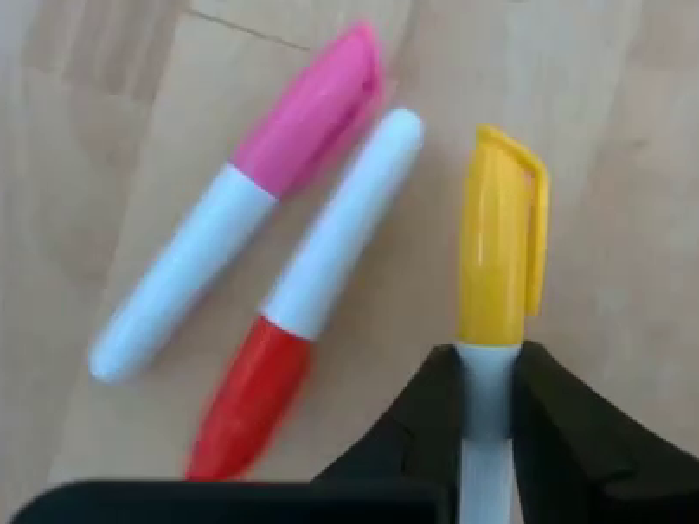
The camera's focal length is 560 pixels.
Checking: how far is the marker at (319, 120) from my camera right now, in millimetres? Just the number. 115
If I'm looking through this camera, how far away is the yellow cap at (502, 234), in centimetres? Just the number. 9.1
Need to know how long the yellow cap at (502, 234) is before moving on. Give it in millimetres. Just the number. 34
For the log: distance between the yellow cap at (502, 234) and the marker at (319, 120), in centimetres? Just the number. 4.9
